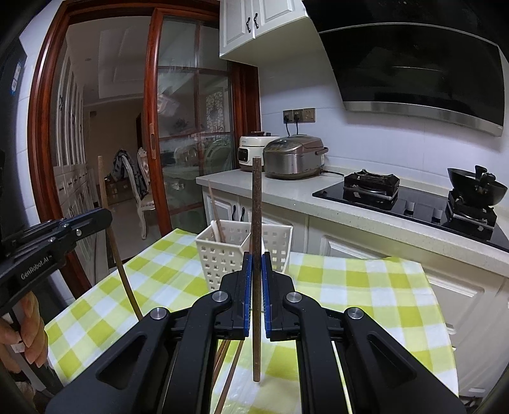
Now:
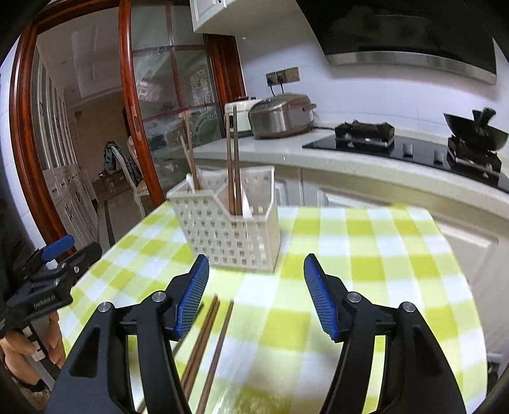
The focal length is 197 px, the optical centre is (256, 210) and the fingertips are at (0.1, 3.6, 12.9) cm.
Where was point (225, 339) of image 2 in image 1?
[237, 367]
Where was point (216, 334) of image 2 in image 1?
[228, 363]
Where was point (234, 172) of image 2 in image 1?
[257, 227]
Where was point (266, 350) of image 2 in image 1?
[272, 379]
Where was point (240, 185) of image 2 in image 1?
[261, 239]
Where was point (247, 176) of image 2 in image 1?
[267, 230]
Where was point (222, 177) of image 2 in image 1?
[243, 227]
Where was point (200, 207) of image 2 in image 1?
[225, 256]
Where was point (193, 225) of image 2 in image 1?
[214, 269]
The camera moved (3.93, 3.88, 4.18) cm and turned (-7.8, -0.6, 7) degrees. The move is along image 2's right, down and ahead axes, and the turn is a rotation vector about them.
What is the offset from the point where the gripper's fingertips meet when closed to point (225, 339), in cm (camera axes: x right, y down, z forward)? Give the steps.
Same point in image 1: (237, 367)
Lens distortion: too large to triangulate
Depth ≈ 21.0 cm
Right of the camera ≈ -3.9 cm
Down from the camera ≈ 16.4 cm
From the fingertips = (right, down, depth) - fingertips = (-3.9, 16.4, 21.0) - (0.1, 3.6, 12.9) = (-4.0, 12.8, 8.1) cm
Between the fingers? no
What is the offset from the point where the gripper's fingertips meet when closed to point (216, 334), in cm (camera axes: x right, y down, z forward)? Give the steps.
Same point in image 1: (228, 363)
Lens distortion: too large to triangulate
Depth ≈ 21.8 cm
Right of the camera ≈ -5.2 cm
Down from the camera ≈ 16.2 cm
From the fingertips = (right, down, depth) - fingertips = (-5.2, 16.2, 21.8) - (0.1, 3.6, 12.9) = (-5.3, 12.6, 8.9) cm
Between the fingers? no
